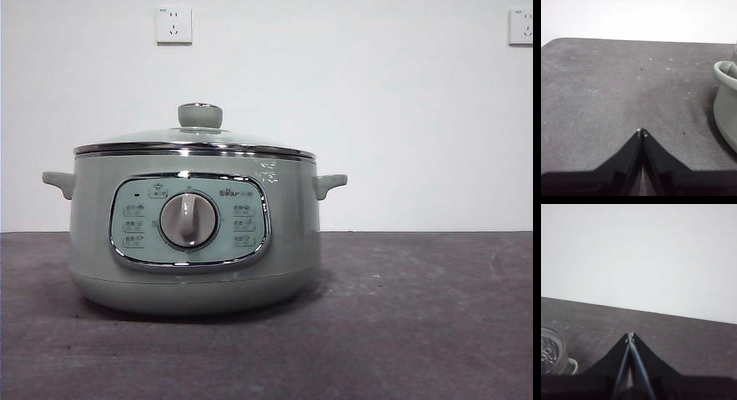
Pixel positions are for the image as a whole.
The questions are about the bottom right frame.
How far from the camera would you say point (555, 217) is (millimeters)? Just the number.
799
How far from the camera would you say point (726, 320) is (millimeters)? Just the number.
837
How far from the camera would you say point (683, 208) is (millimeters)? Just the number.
687
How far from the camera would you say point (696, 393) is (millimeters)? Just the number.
53
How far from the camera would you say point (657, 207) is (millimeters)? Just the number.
703
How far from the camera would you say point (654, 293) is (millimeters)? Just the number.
855
